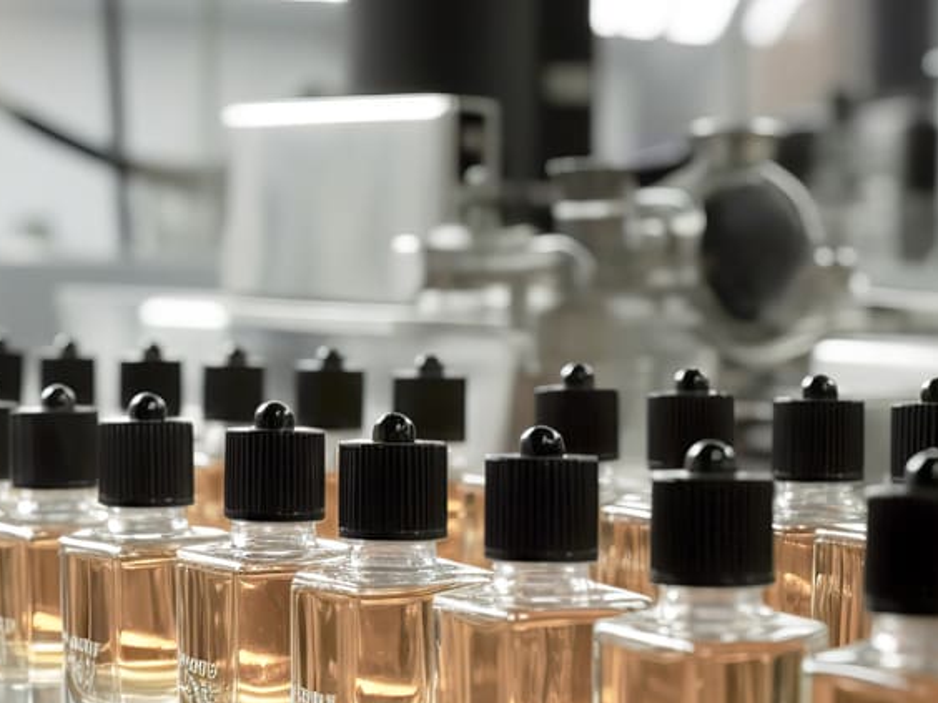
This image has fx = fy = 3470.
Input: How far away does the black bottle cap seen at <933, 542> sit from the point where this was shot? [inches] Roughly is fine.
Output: ~27 in
